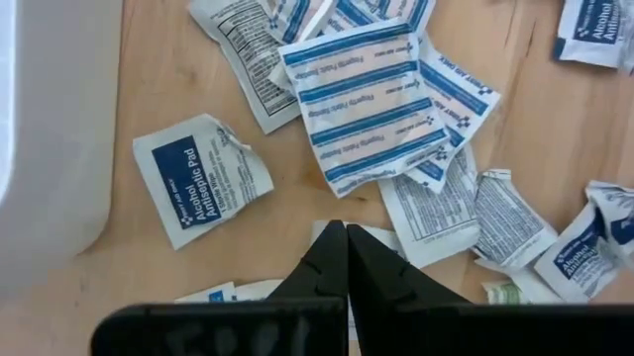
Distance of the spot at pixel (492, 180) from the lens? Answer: 6 inches
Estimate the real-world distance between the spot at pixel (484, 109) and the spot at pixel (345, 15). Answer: 3 inches
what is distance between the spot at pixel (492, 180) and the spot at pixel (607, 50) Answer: 3 inches
